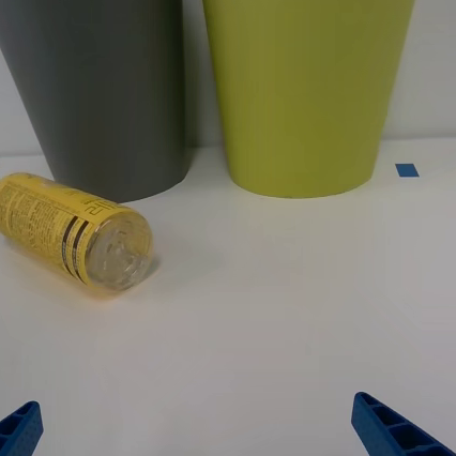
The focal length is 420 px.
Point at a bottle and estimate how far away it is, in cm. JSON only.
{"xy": [65, 228], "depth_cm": 29.0}
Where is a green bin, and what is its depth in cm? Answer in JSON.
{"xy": [305, 62], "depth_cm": 33.7}
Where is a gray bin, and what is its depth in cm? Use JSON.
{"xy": [92, 62], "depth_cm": 36.3}
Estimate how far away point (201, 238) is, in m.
0.37
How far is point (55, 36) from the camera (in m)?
0.35
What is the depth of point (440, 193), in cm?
39.8
